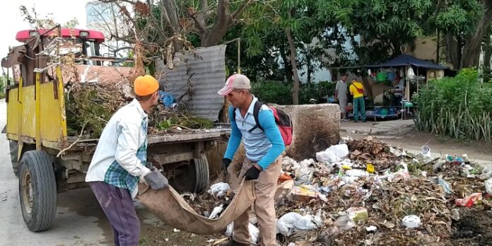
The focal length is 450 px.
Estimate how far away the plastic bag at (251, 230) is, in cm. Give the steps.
Edge pixels: (227, 225), (258, 235)
True size ~ 32.5 cm
Apparent size = sqrt((258 - 227)**2 + (235 - 225)**2) = 33 px
Distance = focal length * true size / apparent size = 450 * 32.5 / 33 = 443.2 cm
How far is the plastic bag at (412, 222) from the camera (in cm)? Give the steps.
Edge pixels: (401, 221), (421, 221)
True size ~ 18.9 cm
Apparent size = 421 - 401 = 20 px
Distance = focal length * true size / apparent size = 450 * 18.9 / 20 = 425.2 cm
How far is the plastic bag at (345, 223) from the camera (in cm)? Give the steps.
Edge pixels: (333, 223), (355, 223)
True size ~ 21.9 cm
Apparent size = 355 - 333 = 22 px
Distance = focal length * true size / apparent size = 450 * 21.9 / 22 = 448.0 cm
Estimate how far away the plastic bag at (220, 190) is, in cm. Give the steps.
Edge pixels: (207, 192), (229, 186)
True size ~ 29.3 cm
Apparent size = sqrt((229 - 207)**2 + (192 - 186)**2) = 23 px
Distance = focal length * true size / apparent size = 450 * 29.3 / 23 = 573.3 cm
